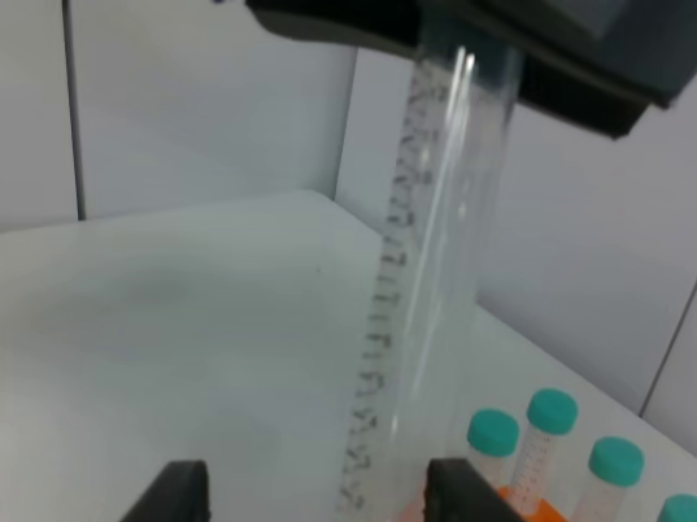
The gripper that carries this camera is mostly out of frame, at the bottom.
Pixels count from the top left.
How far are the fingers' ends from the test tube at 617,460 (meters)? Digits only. 0.255
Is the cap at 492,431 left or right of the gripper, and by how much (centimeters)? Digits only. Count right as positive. 8.9
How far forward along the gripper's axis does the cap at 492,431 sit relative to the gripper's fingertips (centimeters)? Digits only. 19.6
